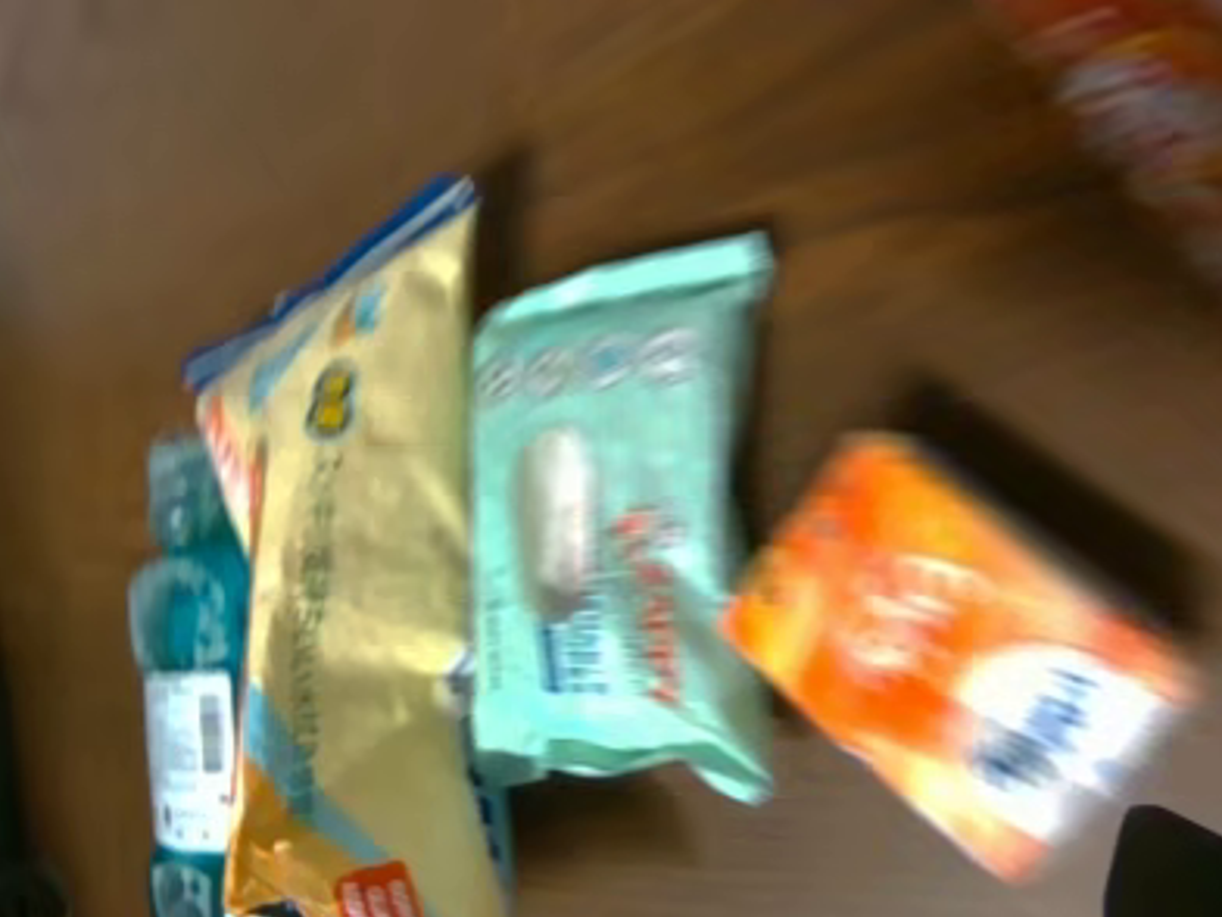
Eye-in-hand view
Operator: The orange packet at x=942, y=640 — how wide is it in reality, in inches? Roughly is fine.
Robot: Approximately 2 in
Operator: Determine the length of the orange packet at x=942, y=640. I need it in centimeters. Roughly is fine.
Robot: Approximately 7 cm
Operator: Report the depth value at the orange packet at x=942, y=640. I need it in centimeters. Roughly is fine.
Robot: Approximately 18 cm
